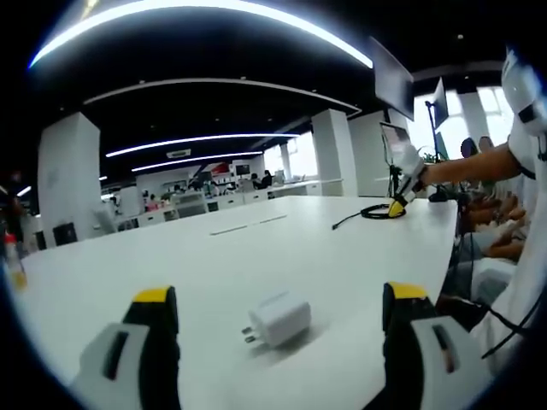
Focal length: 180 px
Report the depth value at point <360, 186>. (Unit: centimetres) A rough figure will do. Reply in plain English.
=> The depth at point <360, 186> is 508 centimeters.
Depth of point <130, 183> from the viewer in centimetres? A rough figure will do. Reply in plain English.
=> In this image, the depth of point <130, 183> is roughly 486 centimeters.
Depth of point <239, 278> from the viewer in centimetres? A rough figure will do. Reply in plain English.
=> Point <239, 278> lies at roughly 27 centimeters from the camera.
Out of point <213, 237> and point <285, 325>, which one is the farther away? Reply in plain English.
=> Checking point <213, 237> against point <285, 325>, the farther from the camera turns out to be point <213, 237>.
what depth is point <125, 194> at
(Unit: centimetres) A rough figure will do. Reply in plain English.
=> The camera sees point <125, 194> at a depth of 184 centimeters.
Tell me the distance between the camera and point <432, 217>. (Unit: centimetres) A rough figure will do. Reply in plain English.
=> Point <432, 217> lies at roughly 36 centimeters from the camera.
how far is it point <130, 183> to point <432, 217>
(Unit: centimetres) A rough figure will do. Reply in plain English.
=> The direct distance between point <130, 183> and point <432, 217> works out to 735 centimeters.
